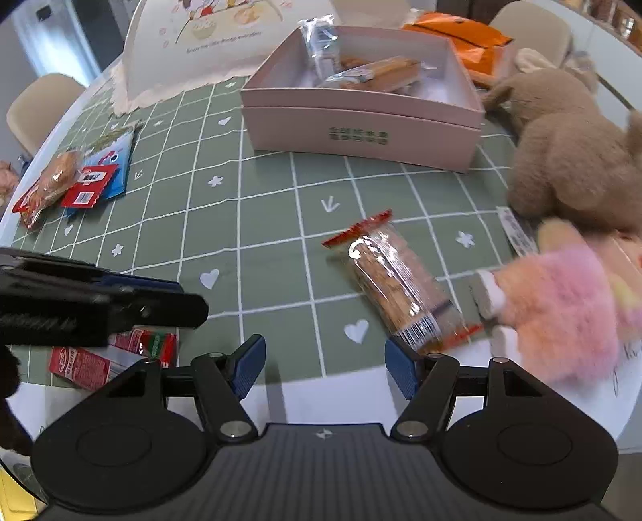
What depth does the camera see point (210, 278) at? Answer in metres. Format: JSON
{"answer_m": 0.201}
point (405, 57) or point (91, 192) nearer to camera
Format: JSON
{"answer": "point (91, 192)"}
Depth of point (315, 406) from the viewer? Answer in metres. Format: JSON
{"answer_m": 0.158}
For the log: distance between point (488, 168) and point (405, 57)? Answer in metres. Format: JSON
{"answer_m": 0.196}
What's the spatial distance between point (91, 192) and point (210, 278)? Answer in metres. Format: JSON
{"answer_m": 0.194}
